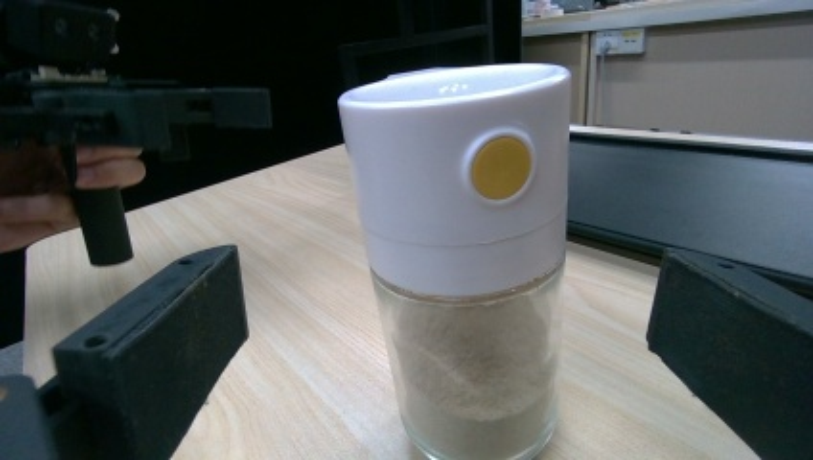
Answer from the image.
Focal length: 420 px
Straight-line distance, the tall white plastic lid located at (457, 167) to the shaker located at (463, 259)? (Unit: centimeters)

2.2

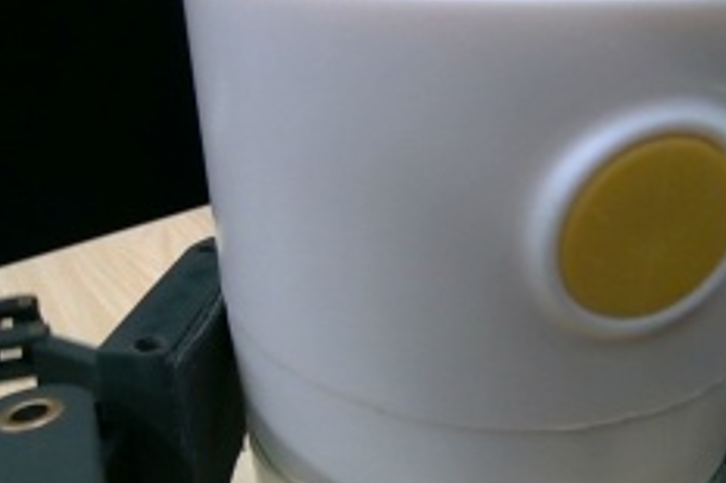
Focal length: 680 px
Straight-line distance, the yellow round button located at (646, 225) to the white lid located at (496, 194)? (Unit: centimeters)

1.2

